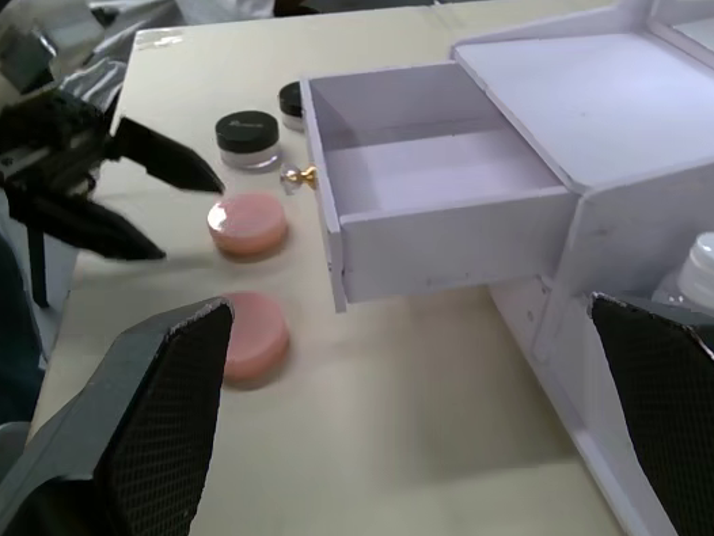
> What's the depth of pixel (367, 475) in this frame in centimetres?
around 24.7cm
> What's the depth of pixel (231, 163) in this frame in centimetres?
around 44.1cm
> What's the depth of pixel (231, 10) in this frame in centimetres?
around 87.3cm
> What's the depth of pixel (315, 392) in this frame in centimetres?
around 28.1cm
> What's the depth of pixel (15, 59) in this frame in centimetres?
around 24.9cm
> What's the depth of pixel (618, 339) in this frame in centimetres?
around 9.1cm
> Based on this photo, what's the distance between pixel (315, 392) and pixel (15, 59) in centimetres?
around 21.7cm
